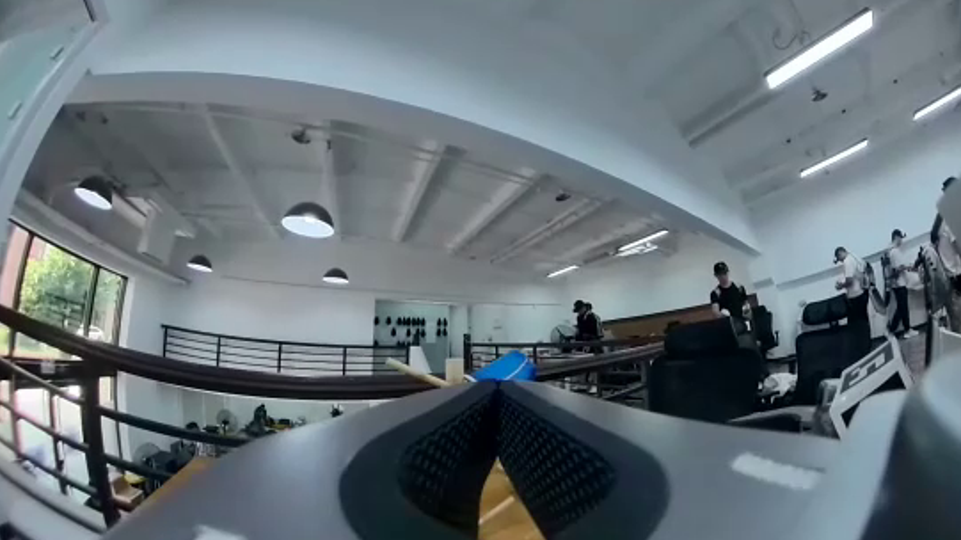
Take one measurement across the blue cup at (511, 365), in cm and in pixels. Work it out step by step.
Actual size ~ 6.1 cm
Endpoints: (485, 365), (535, 365)
Size in the image = 535 - 485 = 50 px
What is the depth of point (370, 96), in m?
1.03
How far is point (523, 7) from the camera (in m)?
1.84
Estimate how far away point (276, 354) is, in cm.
466.6
